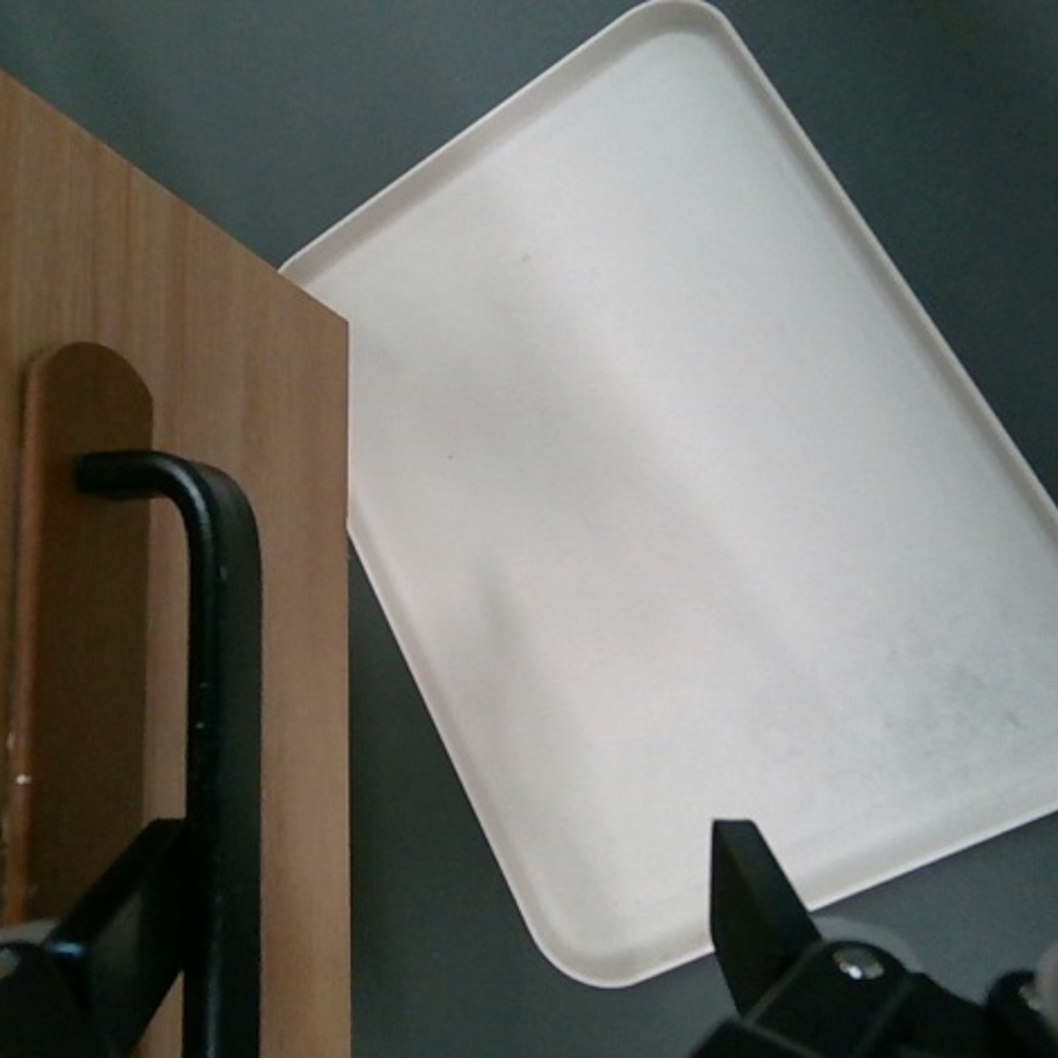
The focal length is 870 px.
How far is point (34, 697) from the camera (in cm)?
14.1
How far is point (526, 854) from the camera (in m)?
0.39
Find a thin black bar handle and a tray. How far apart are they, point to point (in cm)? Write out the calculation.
Thin black bar handle: pixel (223, 751), depth ≈ 13.5 cm
Tray: pixel (710, 549), depth ≈ 37.7 cm
Difference across the image ≈ 13.8 cm
Depth difference = 37.7 - 13.5 = 24.2 cm
Straight-line distance = √(difference across the image² + depth difference²) = √(13.8² + 24.2²) = 27.9 cm
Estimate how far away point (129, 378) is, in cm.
16.7
